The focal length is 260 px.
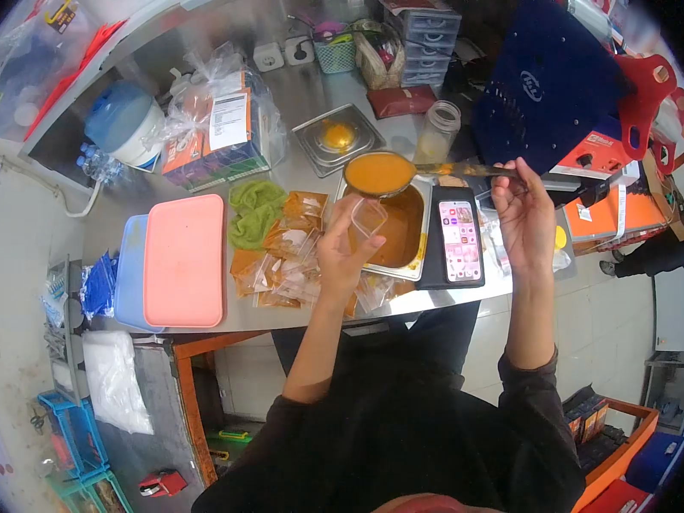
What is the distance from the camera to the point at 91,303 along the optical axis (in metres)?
0.505

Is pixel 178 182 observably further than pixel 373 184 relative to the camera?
Yes

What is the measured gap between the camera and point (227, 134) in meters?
0.442

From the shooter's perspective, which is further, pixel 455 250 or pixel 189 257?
pixel 189 257

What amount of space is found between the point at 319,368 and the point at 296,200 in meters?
0.336

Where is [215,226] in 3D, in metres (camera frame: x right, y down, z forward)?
(-0.280, -0.069, 0.536)

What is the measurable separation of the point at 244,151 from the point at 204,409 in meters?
1.223

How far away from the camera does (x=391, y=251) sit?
0.519 metres

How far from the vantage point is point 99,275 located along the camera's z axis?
1.707ft

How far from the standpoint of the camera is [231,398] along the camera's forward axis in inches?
48.81

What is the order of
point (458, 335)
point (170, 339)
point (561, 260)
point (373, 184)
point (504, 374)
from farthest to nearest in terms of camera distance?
1. point (458, 335)
2. point (170, 339)
3. point (561, 260)
4. point (504, 374)
5. point (373, 184)

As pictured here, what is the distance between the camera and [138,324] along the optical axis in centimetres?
51.6

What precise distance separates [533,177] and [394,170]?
0.161 m

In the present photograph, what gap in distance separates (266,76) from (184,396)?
978 millimetres

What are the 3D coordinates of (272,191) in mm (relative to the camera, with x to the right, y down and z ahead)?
(-151, -143, 551)

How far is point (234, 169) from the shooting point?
1.720ft

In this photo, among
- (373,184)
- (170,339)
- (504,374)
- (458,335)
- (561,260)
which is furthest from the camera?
(458,335)

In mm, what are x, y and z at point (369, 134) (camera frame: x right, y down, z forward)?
(67, -287, 567)

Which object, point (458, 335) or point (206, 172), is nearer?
point (206, 172)

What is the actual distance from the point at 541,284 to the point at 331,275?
0.824ft

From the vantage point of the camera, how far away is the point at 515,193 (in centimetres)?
25.3

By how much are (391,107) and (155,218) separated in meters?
0.642

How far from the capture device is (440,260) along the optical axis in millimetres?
482
